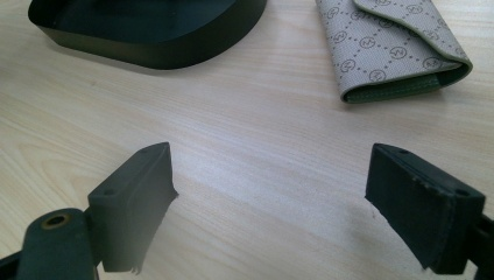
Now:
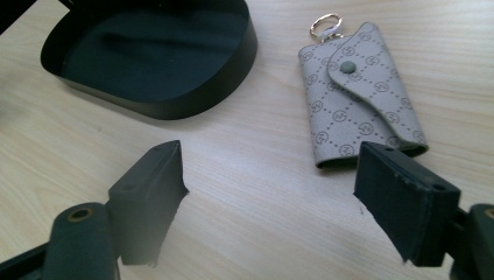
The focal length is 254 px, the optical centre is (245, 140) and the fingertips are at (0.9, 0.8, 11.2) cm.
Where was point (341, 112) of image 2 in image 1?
[369, 39]
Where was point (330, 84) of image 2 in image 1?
[354, 13]
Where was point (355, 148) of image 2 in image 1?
[387, 74]
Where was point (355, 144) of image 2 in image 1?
[387, 69]
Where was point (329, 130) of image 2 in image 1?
[356, 57]
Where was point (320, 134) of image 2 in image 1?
[346, 63]
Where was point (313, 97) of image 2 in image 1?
[336, 29]
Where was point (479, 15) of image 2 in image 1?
out of view
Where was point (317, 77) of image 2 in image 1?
[339, 9]
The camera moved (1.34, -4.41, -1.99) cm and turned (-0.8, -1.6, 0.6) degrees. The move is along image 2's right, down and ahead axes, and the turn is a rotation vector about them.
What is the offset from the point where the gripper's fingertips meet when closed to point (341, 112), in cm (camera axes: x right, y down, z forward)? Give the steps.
Same point in image 1: (369, 39)
Lens distortion: small
Corrected for the turn = (369, 39) rotated by (0.8, 1.6, -0.6) degrees = (378, 32)
Parallax in y = 32 - 112 = -80 px
Pixels from centre = 32 - 140 = -108 px
Depth = (focal length * move down - pixels from centre * move ahead) / parallax = (254 * (-4.41) - (-108) * (-1.99)) / (-80) = (-1120.14 - 214.92) / (-80) = -1335.06 / (-80) = 16.7 cm
Right of the camera = (x - centre x) * depth / focal length = (341 - 245) * 16.7 / 254 = 6.3 cm
Down from the camera = (y - centre y) * depth / focal length = (112 - 140) * 16.7 / 254 = -1.8 cm
Offset = (right, down, depth) - fingertips = (6.3, -1.8, 16.7) - (0.9, 0.8, 11.2) = (5.4, -2.6, 5.5) cm
Between the fingers? no
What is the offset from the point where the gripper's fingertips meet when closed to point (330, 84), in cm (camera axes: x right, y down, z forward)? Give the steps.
Same point in image 1: (354, 13)
Lens distortion: small
Corrected for the turn = (354, 13) rotated by (0.8, 1.6, -0.6) degrees = (362, 6)
Parallax in y = 6 - 84 = -78 px
Pixels from centre = 6 - 140 = -134 px
Depth = (focal length * move down - pixels from centre * move ahead) / parallax = (254 * (-4.41) - (-134) * (-1.99)) / (-78) = (-1120.14 - 266.66) / (-78) = -1386.8 / (-78) = 17.8 cm
Right of the camera = (x - centre x) * depth / focal length = (330 - 245) * 17.8 / 254 = 6.0 cm
Down from the camera = (y - centre y) * depth / focal length = (84 - 140) * 17.8 / 254 = -3.9 cm
Offset = (right, down, depth) - fingertips = (6.0, -3.9, 17.8) - (0.9, 0.8, 11.2) = (5.1, -4.7, 6.6) cm
Between the fingers? no
